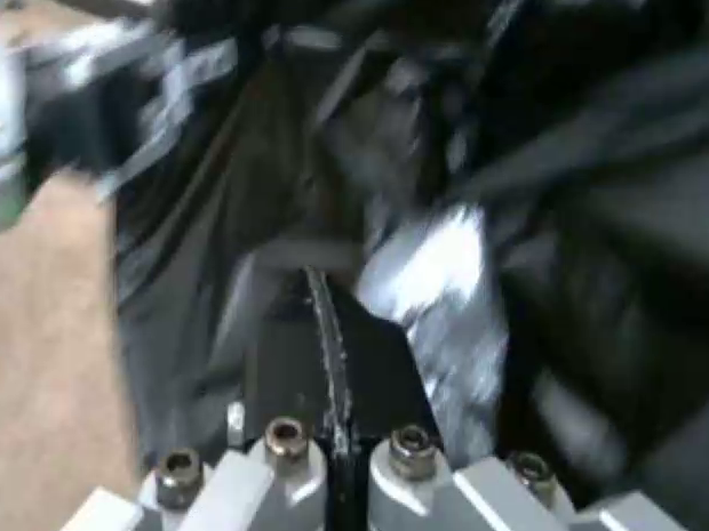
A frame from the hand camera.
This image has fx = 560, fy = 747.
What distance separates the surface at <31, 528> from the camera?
62.8 centimetres
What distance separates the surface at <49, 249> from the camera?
82.8 centimetres
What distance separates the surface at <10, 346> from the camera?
75.9 centimetres
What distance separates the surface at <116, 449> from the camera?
64.8 centimetres
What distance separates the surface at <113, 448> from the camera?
65.1 centimetres
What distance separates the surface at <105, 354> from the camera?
71.9 centimetres
